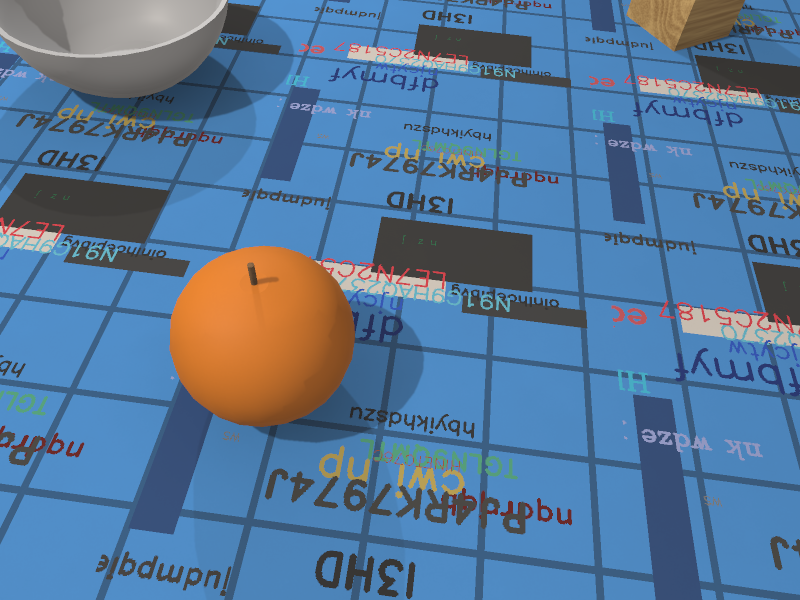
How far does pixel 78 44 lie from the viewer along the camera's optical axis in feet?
1.435

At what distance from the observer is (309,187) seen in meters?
0.376

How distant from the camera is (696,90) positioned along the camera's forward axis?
17.89 inches

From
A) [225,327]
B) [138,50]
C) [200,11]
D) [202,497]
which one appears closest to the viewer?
[225,327]

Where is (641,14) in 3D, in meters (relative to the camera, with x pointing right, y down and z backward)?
(0.183, -0.216, -0.498)

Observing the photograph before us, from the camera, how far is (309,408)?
0.845 feet

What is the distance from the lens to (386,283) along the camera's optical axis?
13.22 inches

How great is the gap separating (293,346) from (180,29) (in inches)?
12.35

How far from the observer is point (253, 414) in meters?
0.248

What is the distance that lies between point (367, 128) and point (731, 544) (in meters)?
0.295

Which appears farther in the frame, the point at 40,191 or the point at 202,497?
the point at 40,191

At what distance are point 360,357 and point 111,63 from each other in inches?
8.51

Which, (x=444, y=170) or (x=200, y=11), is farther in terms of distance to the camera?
(x=200, y=11)

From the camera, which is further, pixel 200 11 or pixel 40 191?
pixel 200 11

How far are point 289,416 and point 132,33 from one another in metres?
0.334

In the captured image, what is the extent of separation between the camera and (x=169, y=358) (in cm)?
30.2

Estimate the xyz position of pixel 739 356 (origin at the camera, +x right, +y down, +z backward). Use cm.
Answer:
(16.4, 2.7, -31.9)

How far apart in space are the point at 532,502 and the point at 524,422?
36 millimetres

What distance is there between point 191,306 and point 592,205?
0.780ft

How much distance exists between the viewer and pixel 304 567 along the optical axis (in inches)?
9.80

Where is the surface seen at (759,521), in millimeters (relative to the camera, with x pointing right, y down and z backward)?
(147, 90, -269)

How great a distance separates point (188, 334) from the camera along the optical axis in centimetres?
24.2

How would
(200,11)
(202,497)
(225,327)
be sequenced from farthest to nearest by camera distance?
(200,11)
(202,497)
(225,327)
